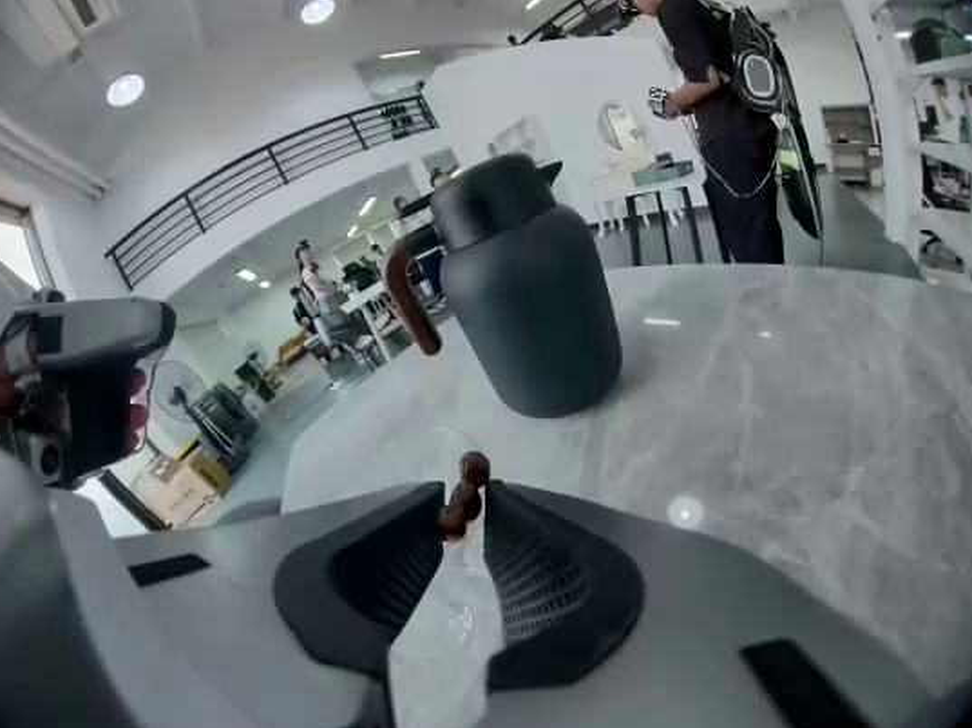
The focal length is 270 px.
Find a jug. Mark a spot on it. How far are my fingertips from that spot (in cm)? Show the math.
Where the fingertips would meet: pixel (449, 474), depth: about 10.7 cm
Jug: pixel (522, 276), depth: about 16.8 cm
Ahead = object depth - fingertip depth = 16.8 - 10.7 = 6.1 cm
Right of the fingertips: about 4.2 cm
Down from the fingertips: about -9.8 cm
Straight-line distance = sqrt(ahead^2 + right^2 + down^2) = sqrt(6.1^2 + 4.2^2 + (-9.8)^2) = 12.3 cm
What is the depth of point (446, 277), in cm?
20.1
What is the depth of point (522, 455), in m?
0.224
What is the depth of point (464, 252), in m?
0.184
